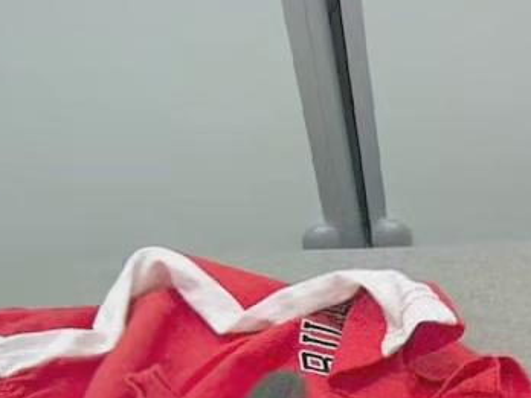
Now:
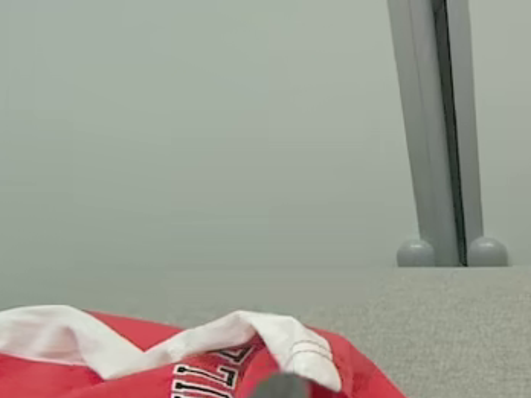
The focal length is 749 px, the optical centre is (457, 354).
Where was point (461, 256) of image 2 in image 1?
[366, 238]
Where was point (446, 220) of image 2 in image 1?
[349, 201]
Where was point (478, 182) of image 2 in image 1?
[379, 163]
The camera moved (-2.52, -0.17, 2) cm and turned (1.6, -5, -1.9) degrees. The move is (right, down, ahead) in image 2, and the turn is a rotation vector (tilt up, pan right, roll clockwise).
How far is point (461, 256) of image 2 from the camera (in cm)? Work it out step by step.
Match in image 1: (366, 238)
Lens distortion: small
With the camera's turn undone = (366, 238) rotated by (-1.6, 5, 1.9) degrees = (436, 258)
Disparity in x = 436 - 461 = -25 px
Pixels from centre = 436 - 457 = -21 px
Depth = (focal length * move right - pixels from centre * move ahead) / disparity = (749 * (-2.52) - (-21) * 2) / (-25) = (-1887.48 - (-42)) / (-25) = -1845.48 / (-25) = 73.8 cm
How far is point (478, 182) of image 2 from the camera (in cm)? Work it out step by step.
Match in image 1: (379, 163)
Lens distortion: small
With the camera's turn undone = (379, 163) rotated by (-1.6, 5, 1.9) degrees = (451, 185)
Disparity in x = 451 - 478 = -27 px
Pixels from centre = 451 - 457 = -6 px
Depth = (focal length * move right - pixels from centre * move ahead) / disparity = (749 * (-2.52) - (-6) * 2) / (-27) = (-1887.48 - (-12)) / (-27) = -1875.48 / (-27) = 69.5 cm
